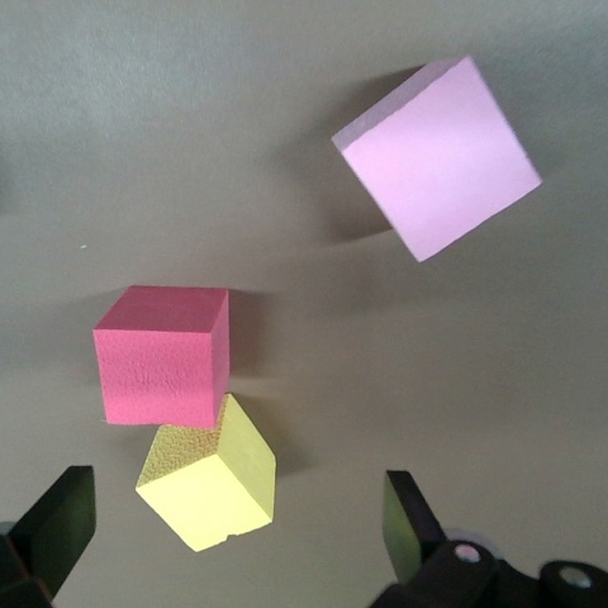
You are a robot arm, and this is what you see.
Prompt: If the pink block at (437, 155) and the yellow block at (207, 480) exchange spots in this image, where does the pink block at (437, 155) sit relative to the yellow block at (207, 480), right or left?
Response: left

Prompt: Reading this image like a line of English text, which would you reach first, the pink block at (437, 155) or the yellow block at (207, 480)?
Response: the yellow block

